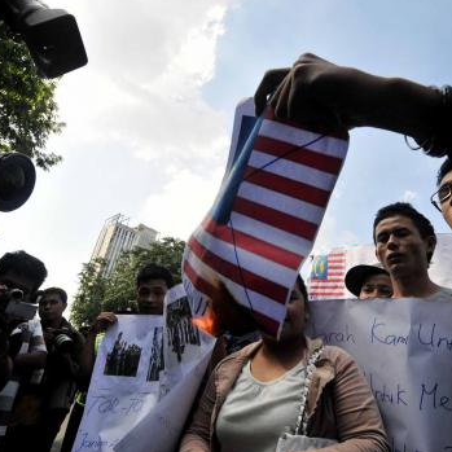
Compared with the man with short hair located at x=407, y=251, is the malaysian flag located at x=263, y=216 closer to the camera? Return JSON. -> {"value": true}
Which of point x=238, y=201 and point x=124, y=368 is the camera farther from? Return JSON. -> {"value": "point x=124, y=368"}
What's the z-distance of point x=334, y=337 from the camera (m)? Return JSON. -> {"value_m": 1.57}
What distance separates point x=279, y=231 from the camera (m)? Return JSON. -> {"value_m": 1.05}
Judging from the image, how far is the malaysian flag located at x=263, y=216 from point x=238, y=201 (m)? Return JSON. -> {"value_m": 0.07}
how far apart the man with short hair located at x=407, y=251 and point x=279, y=231
Use m. Return JSON. -> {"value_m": 1.00}
